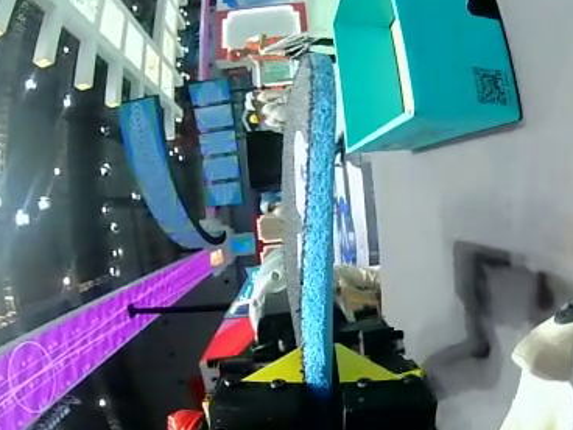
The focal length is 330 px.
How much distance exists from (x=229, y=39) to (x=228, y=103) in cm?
164.7

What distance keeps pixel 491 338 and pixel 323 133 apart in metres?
0.458

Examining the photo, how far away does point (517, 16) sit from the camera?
250 mm

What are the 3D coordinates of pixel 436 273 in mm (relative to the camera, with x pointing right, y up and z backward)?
(287, -112, -582)

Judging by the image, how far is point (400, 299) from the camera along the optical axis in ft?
2.685

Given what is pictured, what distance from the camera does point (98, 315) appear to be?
6300 millimetres

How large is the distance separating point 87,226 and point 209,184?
3111mm

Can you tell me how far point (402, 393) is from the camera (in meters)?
0.073

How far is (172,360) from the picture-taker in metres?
7.056

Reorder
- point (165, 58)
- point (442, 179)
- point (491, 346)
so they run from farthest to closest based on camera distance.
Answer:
point (165, 58) → point (442, 179) → point (491, 346)

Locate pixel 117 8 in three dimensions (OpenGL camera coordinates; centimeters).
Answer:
(-428.3, 504.0, -618.3)

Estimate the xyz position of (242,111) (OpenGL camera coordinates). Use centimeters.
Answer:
(-110.0, 248.9, -766.6)

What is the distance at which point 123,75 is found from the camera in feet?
22.864

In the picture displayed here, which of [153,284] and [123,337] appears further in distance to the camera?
[153,284]

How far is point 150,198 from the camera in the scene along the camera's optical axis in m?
7.974

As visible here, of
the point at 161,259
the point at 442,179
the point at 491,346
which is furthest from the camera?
the point at 161,259

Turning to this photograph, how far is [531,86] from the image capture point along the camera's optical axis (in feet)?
0.857

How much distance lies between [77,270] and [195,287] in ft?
10.932

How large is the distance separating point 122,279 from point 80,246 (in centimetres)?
171.3

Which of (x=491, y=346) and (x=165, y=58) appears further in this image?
(x=165, y=58)

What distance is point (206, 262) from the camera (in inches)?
344.83

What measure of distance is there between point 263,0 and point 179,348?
28.024ft

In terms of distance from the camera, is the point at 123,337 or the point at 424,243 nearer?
the point at 424,243
